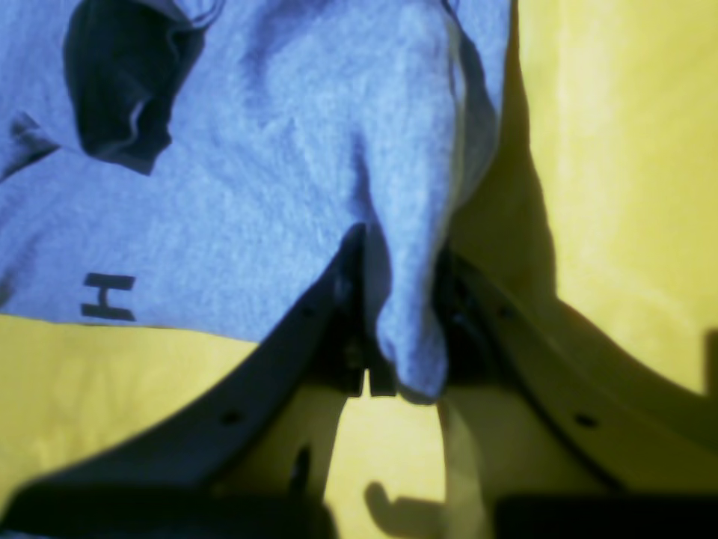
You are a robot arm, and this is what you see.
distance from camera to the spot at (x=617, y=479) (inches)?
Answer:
1.7 in.
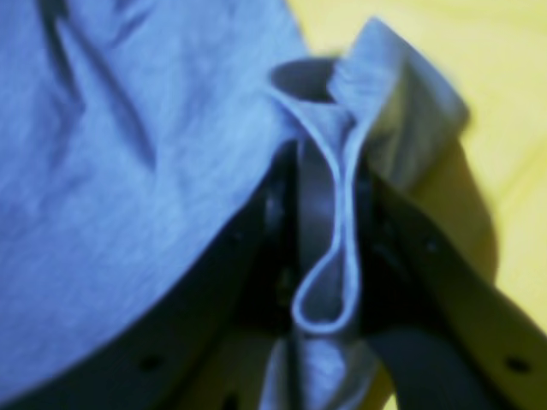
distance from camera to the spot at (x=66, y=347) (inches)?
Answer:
10.2 in.
